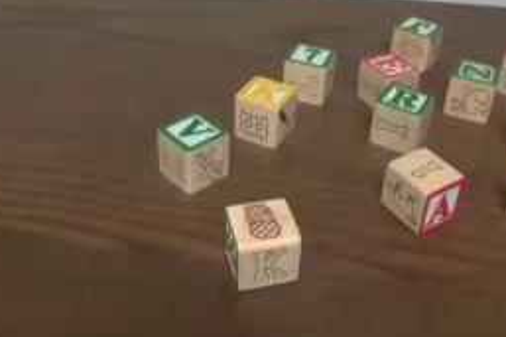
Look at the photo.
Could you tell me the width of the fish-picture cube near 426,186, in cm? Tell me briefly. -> roughly 4.6 centimetres
